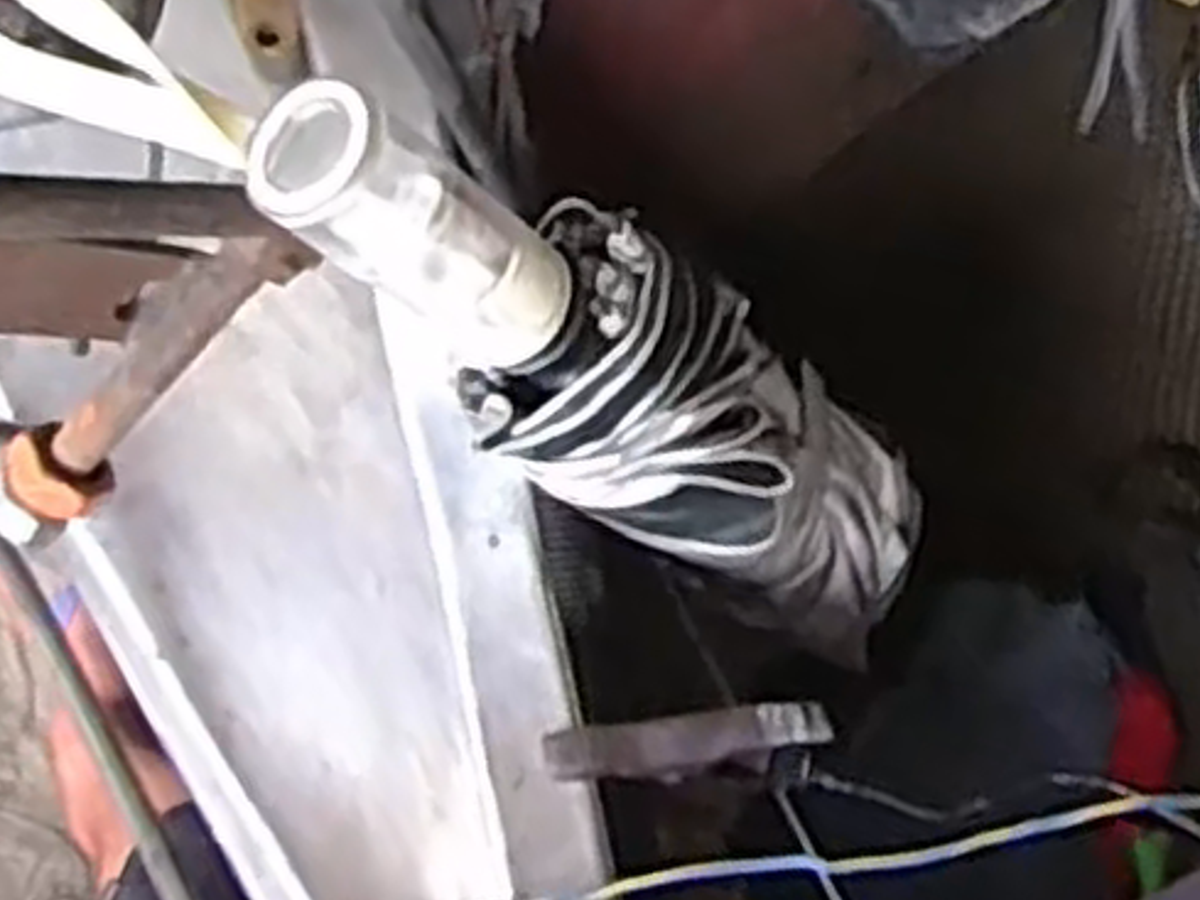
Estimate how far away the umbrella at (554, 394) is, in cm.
43.0
